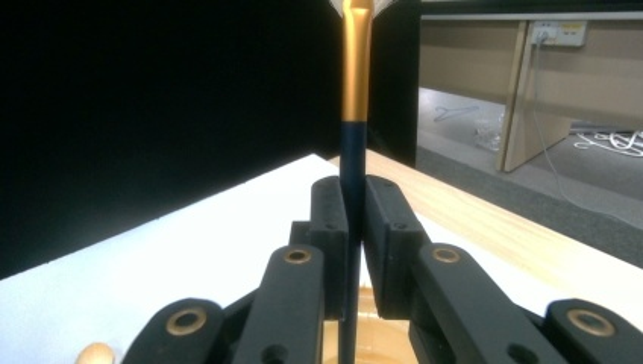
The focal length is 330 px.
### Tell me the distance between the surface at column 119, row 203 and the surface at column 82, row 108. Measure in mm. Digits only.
120

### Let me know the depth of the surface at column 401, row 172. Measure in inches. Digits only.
19.1

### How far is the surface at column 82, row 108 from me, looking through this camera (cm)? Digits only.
35.2

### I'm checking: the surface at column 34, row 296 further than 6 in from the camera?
Yes.

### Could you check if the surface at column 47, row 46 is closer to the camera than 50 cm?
Yes.

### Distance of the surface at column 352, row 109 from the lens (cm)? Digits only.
8.1

